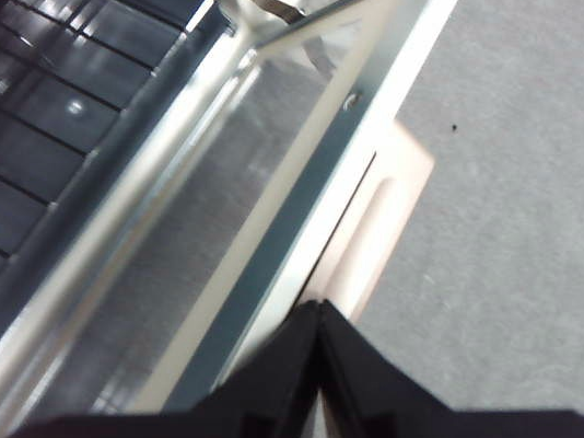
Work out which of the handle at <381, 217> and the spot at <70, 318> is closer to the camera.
the handle at <381, 217>

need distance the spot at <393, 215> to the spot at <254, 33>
Straight line: 17.1 cm.

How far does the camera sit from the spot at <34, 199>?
Roughly 25.4 cm.

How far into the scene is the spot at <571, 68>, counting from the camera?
About 33.3 cm from the camera.

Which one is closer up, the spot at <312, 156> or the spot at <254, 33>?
The spot at <312, 156> is closer to the camera.

